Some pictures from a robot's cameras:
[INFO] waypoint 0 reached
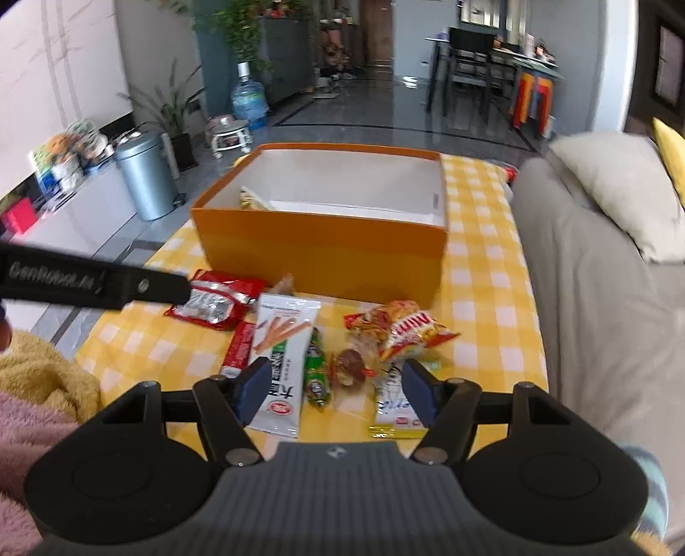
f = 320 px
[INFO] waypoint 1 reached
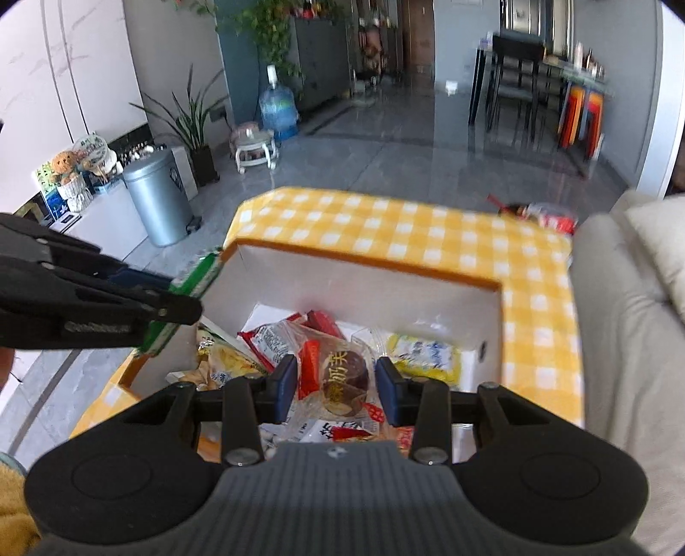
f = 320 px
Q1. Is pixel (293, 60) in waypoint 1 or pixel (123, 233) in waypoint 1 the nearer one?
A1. pixel (123, 233) in waypoint 1

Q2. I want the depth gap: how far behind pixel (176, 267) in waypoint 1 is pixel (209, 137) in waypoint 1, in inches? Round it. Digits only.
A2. 29

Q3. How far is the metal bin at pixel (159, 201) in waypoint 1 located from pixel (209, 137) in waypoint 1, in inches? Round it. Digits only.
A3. 40

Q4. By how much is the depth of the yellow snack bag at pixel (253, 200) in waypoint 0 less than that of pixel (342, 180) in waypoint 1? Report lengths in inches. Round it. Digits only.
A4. 47

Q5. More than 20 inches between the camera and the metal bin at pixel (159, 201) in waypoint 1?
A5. yes

